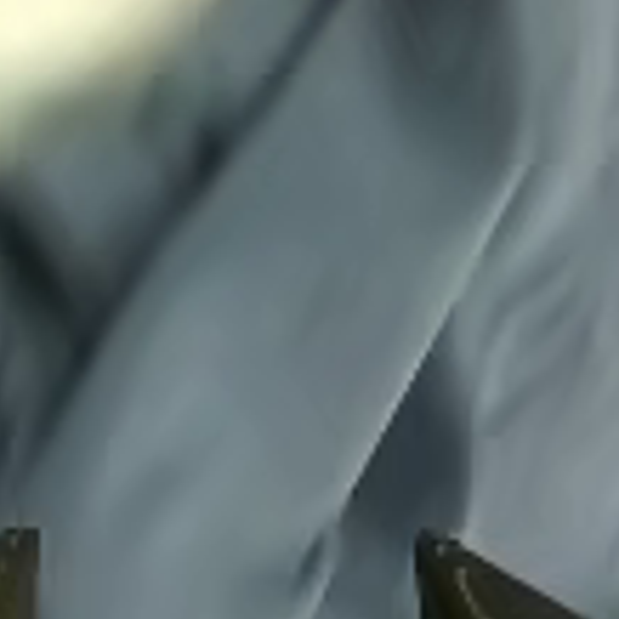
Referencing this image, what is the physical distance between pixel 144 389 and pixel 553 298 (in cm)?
15.6

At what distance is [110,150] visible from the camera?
316 mm

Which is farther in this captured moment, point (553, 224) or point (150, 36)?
point (553, 224)

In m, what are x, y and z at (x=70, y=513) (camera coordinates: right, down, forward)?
(-0.060, 0.051, 0.338)

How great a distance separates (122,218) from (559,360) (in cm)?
18.5

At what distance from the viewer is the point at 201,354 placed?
1.151ft

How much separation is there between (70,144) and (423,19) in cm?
10.9

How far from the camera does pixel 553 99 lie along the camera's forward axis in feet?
1.346

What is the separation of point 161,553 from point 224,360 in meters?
0.055

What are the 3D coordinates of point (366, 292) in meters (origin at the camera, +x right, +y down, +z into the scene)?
(0.016, -0.005, 0.384)

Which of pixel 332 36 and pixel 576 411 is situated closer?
pixel 332 36

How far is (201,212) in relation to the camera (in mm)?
338

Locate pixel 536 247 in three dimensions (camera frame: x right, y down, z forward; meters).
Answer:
(0.070, -0.019, 0.427)

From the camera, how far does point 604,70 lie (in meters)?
0.421

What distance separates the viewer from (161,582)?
366mm

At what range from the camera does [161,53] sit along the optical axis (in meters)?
0.317

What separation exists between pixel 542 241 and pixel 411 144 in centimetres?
7.1

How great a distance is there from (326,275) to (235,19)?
0.078 m

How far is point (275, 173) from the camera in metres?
0.349

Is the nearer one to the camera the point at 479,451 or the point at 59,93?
the point at 59,93

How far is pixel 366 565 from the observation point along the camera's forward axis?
421 millimetres
